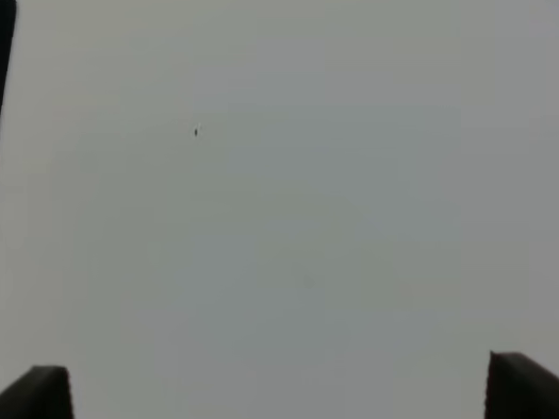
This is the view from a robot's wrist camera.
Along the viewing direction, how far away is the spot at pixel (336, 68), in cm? About 50.6cm from the camera.
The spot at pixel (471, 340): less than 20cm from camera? no
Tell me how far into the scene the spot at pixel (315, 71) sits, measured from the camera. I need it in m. Around 0.505m.
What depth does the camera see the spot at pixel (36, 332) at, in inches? Close to 16.5in.
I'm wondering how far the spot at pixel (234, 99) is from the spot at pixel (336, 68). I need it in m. Just about 0.083m.
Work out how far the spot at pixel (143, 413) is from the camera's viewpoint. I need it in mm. Close to 392mm.
